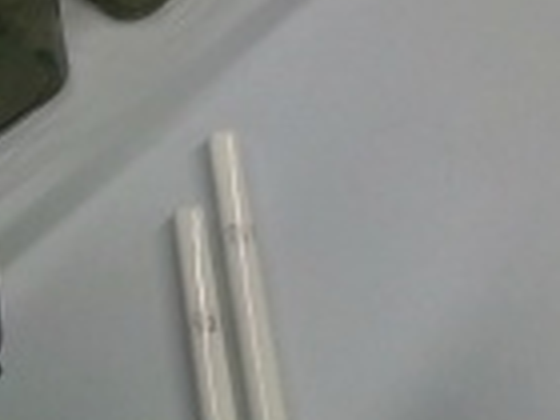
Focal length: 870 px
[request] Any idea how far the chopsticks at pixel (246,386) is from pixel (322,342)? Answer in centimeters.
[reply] Roughly 2.0 centimetres.
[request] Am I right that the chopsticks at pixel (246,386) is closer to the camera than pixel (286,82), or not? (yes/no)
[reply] Yes.
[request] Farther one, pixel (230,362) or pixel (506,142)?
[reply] Pixel (506,142).
